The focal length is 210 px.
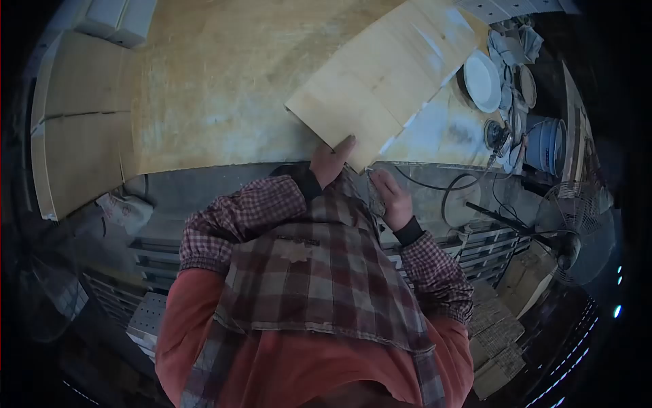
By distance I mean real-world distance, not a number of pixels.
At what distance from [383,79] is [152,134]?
559 mm

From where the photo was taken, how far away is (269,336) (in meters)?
0.14

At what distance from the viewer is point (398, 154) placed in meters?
0.51

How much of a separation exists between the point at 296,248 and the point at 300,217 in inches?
4.66

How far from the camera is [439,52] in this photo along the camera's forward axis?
1.001ft

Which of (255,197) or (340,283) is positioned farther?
(255,197)

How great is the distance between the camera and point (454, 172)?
48.69 inches

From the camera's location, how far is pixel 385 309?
19.5 centimetres

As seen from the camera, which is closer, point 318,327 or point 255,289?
point 318,327

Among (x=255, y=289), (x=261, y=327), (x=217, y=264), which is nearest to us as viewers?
(x=261, y=327)

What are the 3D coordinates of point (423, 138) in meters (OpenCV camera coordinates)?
(0.285, -0.159, 0.501)

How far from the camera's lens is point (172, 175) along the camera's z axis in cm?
107.0

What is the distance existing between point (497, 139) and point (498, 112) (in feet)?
0.44

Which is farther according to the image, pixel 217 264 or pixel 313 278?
pixel 217 264

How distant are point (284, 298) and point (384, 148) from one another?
30.9 cm

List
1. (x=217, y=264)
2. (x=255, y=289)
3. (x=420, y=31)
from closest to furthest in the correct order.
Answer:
(x=255, y=289) → (x=217, y=264) → (x=420, y=31)

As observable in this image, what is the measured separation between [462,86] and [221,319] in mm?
758

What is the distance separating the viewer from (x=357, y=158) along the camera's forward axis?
0.37 m

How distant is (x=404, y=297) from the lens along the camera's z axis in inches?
8.69

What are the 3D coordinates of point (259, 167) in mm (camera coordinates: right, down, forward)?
(-325, -162, 1112)

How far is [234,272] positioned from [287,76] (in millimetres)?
419

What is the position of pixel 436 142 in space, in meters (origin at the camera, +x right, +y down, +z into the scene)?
(0.333, -0.152, 0.507)

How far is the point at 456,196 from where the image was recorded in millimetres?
1300
